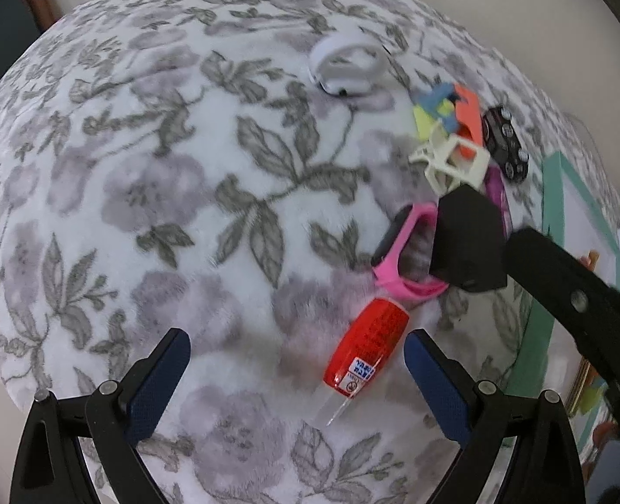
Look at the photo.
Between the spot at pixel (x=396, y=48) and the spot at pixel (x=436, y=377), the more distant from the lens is the spot at pixel (x=396, y=48).
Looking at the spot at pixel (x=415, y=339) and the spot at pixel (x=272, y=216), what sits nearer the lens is the spot at pixel (x=415, y=339).
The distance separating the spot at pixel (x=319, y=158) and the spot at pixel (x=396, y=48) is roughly 17.8 centimeters.
